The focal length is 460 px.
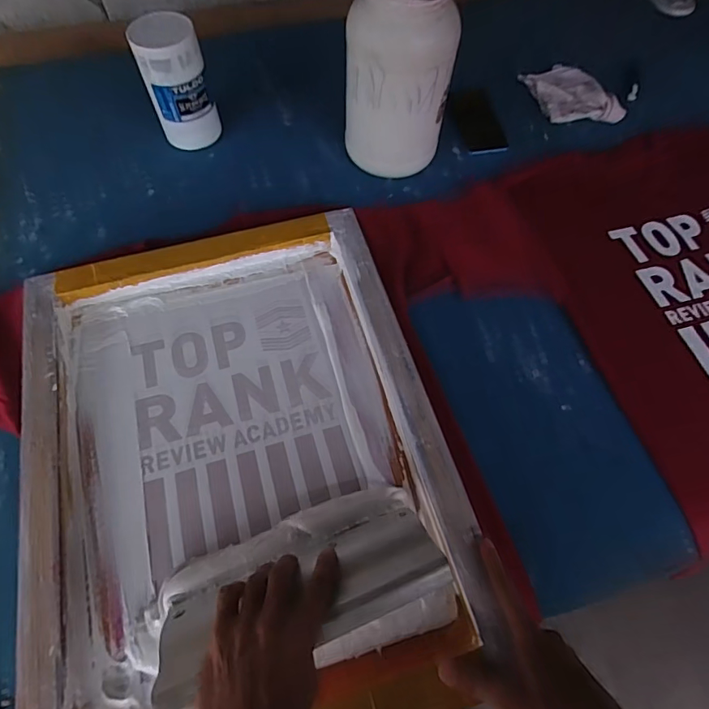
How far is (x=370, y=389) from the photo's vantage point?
1.933 feet

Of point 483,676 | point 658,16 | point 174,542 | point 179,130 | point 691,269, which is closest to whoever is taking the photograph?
point 483,676

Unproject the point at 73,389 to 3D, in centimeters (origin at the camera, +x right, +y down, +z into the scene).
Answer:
(-35.5, 4.5, 58.4)

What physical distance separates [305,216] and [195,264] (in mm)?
173

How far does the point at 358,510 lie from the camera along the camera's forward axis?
0.497 metres

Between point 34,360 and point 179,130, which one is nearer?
point 34,360

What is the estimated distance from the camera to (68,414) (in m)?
0.567

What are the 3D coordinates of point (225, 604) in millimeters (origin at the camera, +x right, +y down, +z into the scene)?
(-106, 205, 378)

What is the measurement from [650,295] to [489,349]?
0.890 feet

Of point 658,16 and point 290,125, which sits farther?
point 658,16

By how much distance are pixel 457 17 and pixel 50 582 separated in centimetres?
80.3

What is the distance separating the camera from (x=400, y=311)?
0.610m

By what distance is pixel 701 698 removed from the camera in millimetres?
1191

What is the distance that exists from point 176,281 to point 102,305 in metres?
0.105

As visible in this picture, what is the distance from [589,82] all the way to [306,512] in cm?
93.1

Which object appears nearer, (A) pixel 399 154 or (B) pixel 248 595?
(B) pixel 248 595

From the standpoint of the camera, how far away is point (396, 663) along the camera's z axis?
433 millimetres

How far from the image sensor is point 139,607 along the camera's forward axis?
47.4cm

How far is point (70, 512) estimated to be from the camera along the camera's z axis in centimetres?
51.2

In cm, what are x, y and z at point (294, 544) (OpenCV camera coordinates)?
(-6.1, 19.3, 46.9)

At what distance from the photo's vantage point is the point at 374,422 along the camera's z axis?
56.9 cm

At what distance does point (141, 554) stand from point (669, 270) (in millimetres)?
800

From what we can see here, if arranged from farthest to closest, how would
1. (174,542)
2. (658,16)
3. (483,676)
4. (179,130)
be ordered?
(658,16)
(179,130)
(174,542)
(483,676)
